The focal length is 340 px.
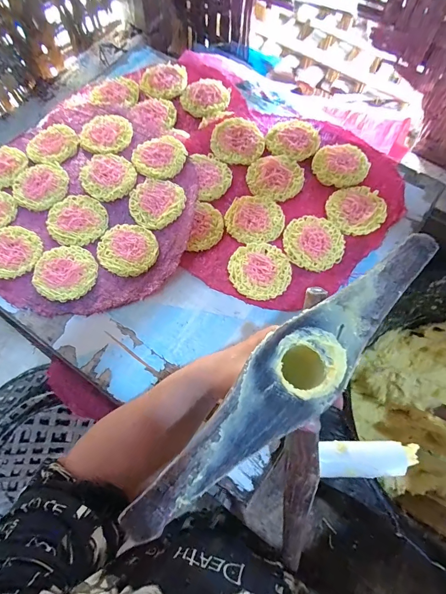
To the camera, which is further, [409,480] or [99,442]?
[409,480]

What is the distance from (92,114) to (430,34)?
1.859ft

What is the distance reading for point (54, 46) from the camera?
0.74 m

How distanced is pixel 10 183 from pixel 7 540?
18.14 inches

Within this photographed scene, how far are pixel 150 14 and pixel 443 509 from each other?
1079mm

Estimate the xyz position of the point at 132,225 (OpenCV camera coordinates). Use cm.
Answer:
(-12.6, -9.7, 47.5)

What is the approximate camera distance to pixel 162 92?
598 mm

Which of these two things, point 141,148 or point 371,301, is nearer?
point 371,301

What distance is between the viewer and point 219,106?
1.941 ft

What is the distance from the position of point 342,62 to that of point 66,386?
0.92 meters

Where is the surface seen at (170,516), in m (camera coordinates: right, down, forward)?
(-0.031, 0.132, 0.195)

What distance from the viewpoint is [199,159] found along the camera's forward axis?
20.60 inches

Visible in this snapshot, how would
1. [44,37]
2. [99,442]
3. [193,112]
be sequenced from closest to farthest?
1. [99,442]
2. [193,112]
3. [44,37]

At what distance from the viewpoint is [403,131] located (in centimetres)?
73.6

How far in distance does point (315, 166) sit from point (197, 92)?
0.769ft

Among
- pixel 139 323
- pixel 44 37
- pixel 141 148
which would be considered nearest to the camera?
pixel 139 323

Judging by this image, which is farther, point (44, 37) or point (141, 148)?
point (44, 37)

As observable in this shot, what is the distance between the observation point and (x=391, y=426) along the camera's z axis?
569 mm

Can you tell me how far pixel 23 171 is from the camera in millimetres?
507

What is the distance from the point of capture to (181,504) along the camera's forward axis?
0.649 feet

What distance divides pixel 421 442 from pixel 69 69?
3.315 feet

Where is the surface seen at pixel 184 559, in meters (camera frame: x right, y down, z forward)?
(-0.033, 0.225, 0.276)

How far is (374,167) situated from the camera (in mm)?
539
